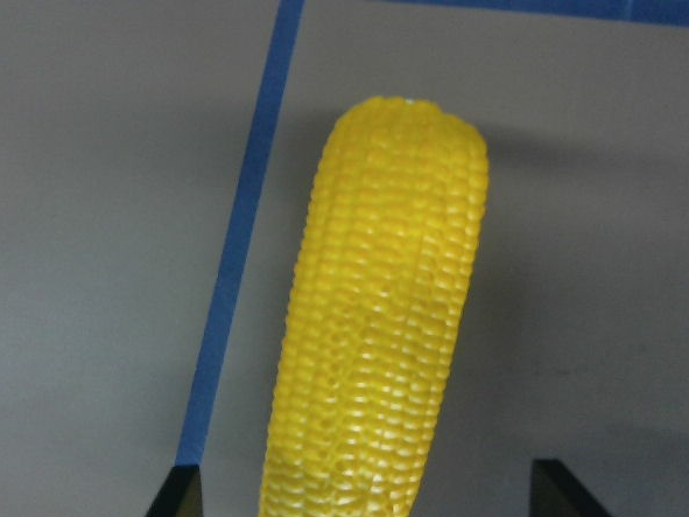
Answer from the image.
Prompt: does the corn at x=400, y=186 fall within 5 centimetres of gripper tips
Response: no

